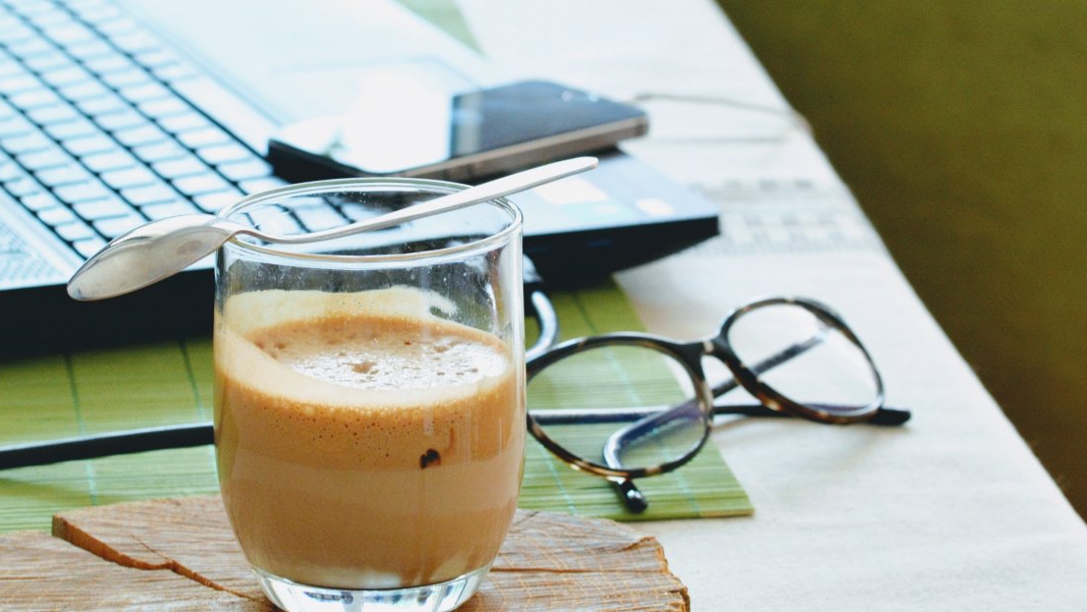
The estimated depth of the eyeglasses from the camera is 76.2 cm.
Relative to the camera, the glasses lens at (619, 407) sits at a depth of 75.4 cm.
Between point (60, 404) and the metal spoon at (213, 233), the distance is 18.0 cm.
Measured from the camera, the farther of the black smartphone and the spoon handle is the black smartphone.
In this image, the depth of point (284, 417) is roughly 58.1 cm.
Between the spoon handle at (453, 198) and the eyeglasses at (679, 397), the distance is 19.9 cm.
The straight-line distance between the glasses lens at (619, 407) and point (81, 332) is 17.5 cm.
